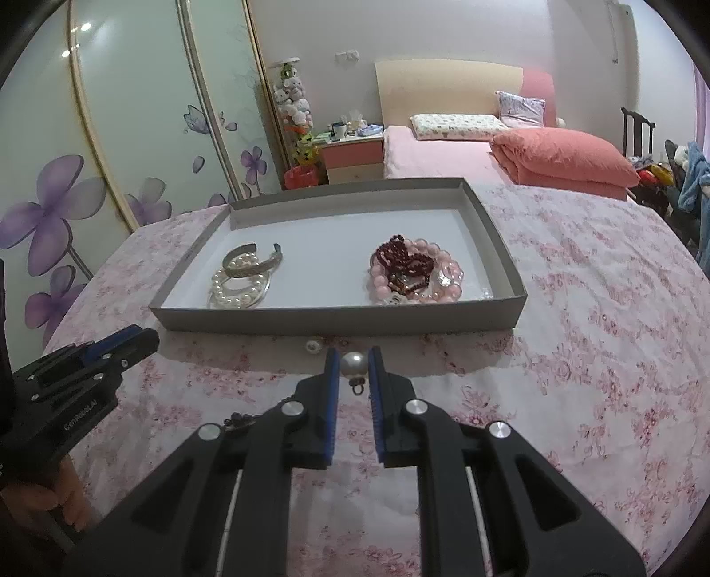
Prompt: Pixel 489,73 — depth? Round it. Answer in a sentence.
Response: The camera sees pixel 489,73 at a depth of 138 centimetres.

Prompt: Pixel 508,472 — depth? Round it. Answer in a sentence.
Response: The camera sees pixel 508,472 at a depth of 5 centimetres.

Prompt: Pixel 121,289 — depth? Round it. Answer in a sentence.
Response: The camera sees pixel 121,289 at a depth of 32 centimetres.

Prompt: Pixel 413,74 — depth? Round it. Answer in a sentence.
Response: The camera sees pixel 413,74 at a depth of 152 centimetres.

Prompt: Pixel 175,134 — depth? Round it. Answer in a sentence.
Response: The camera sees pixel 175,134 at a depth of 96 centimetres.

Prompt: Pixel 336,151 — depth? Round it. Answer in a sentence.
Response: The camera sees pixel 336,151 at a depth of 179 centimetres.

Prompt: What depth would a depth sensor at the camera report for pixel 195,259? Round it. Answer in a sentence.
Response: The range from the camera to pixel 195,259 is 29 centimetres.

